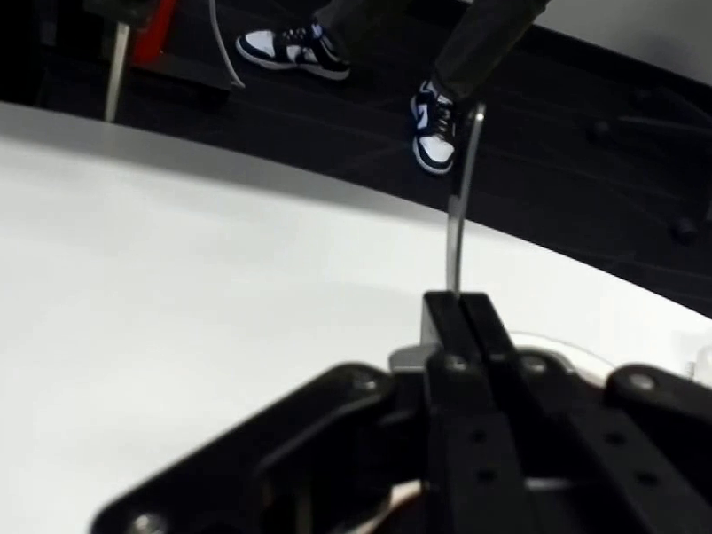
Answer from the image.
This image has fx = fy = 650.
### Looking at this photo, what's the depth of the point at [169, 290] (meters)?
0.24 m

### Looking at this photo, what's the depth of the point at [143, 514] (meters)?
0.09 m

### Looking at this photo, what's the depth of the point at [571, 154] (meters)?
1.91 m

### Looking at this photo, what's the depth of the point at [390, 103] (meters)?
1.65 m

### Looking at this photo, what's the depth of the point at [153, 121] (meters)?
1.27 m

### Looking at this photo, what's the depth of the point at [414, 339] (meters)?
0.28 m

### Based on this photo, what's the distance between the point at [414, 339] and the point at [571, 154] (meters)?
1.78 m

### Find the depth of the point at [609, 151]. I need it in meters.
2.02 m

